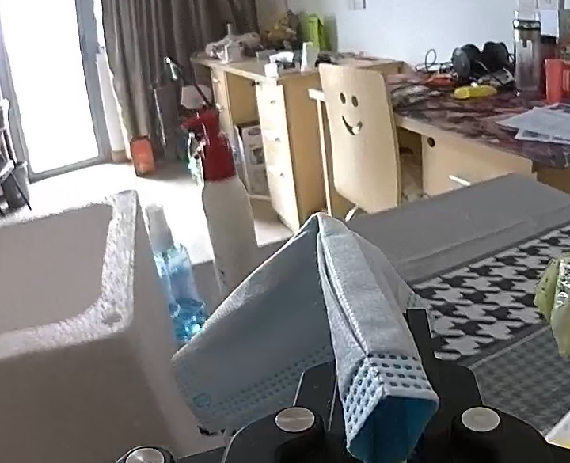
(1) What is the depth value of the surface at <435, 139> in meters?
Solution: 1.03 m, roughly.
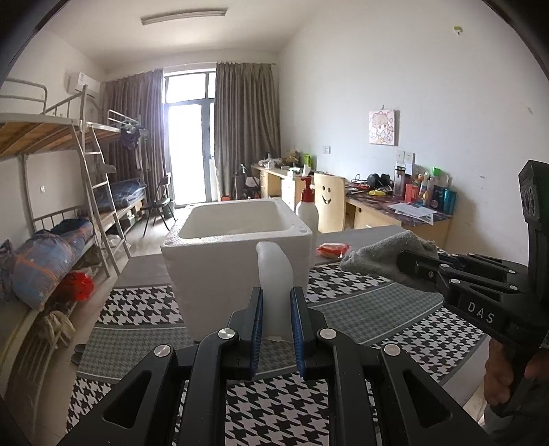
(2) What is the depth value of the surface at <273, 137> in meters?
Solution: 3.58 m, roughly.
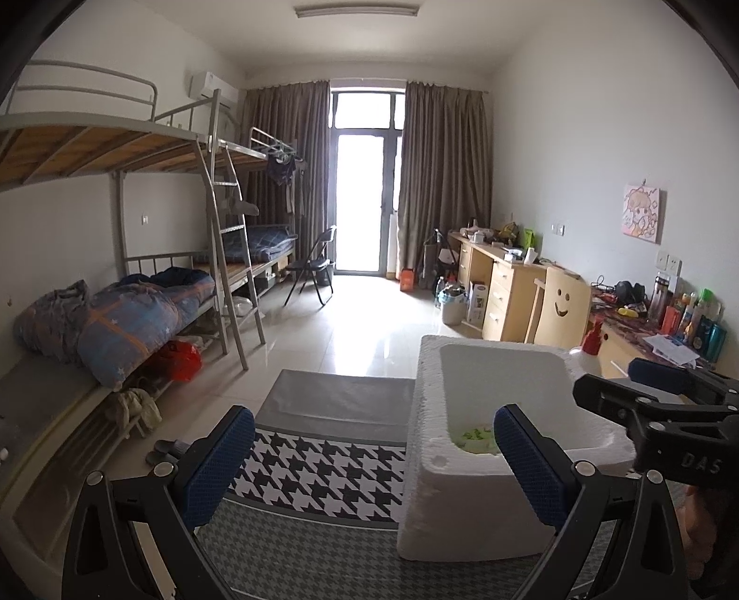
(3) What is the depth value of the surface at <314, 501> in meters?
Solution: 0.26 m, roughly.
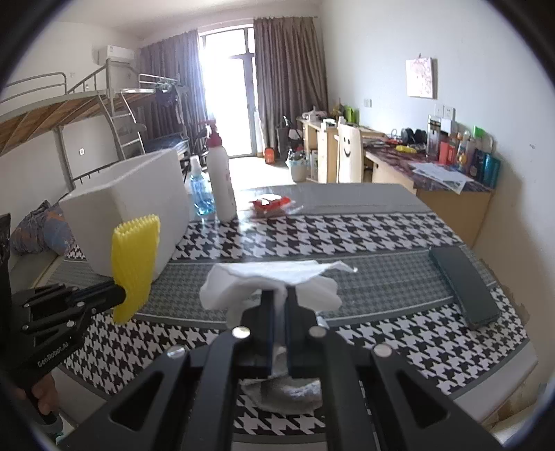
(4) What is the depth value of the surface at <338, 213> in meters?
Solution: 0.41 m, roughly.
